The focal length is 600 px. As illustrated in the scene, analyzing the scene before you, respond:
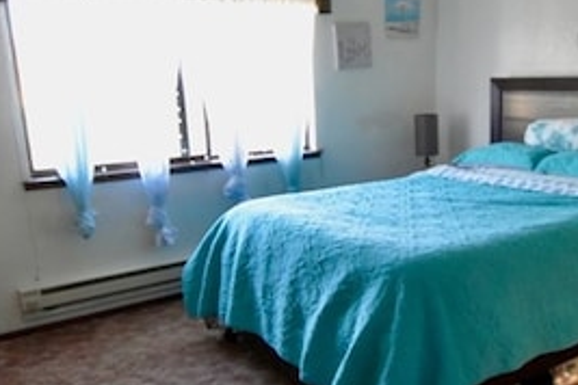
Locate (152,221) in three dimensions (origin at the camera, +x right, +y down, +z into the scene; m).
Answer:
(-0.75, 0.17, 3.61)

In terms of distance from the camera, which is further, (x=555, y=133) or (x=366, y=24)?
(x=366, y=24)

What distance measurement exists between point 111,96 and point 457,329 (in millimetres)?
2352

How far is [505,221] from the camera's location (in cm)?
238

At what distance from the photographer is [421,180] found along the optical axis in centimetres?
343

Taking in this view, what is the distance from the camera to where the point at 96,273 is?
3572 mm

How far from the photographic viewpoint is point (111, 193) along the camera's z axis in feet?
11.8

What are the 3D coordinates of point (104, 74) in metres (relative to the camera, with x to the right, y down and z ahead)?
(-0.95, -0.63, 3.42)

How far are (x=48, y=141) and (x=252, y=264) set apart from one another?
57.3 inches

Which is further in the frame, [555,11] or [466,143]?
[466,143]

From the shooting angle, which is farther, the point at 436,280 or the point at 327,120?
the point at 327,120

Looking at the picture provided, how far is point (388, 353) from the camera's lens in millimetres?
1842

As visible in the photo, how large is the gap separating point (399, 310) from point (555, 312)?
0.71 metres

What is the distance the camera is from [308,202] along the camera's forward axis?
2890 mm

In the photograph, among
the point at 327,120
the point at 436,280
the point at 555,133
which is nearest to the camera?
the point at 436,280

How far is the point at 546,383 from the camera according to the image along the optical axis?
234 cm

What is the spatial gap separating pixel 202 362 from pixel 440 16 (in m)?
3.04

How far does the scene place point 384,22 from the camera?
4251 millimetres

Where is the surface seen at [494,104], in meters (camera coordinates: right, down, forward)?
(1.41, -0.59, 3.94)

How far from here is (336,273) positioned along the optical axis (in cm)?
215

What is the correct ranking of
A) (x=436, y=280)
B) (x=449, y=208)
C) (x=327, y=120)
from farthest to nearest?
1. (x=327, y=120)
2. (x=449, y=208)
3. (x=436, y=280)

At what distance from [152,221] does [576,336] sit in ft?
7.82

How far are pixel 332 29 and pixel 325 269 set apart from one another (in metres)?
2.30
